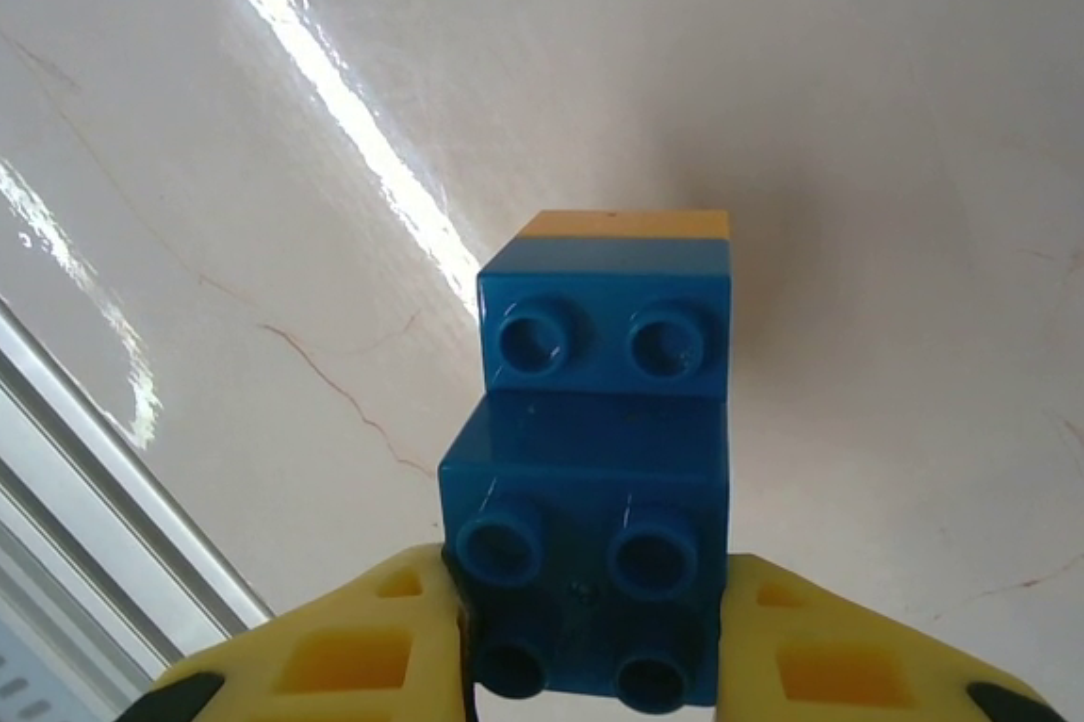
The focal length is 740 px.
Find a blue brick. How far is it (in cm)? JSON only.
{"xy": [583, 500], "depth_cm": 8.2}
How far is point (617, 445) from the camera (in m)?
0.086
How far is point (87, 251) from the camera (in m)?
0.190
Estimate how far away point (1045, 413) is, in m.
0.164
